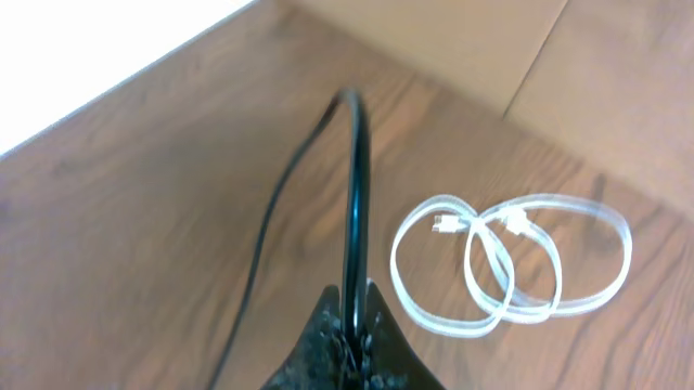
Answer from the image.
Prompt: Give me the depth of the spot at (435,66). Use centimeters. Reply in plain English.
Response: I'd say 44.4 cm.

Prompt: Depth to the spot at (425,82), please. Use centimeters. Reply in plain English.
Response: Somewhere near 44.1 cm.

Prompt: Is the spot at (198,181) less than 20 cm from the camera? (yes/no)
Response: No

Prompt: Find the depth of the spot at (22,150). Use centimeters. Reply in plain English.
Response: The camera is 38.9 cm from the spot at (22,150).

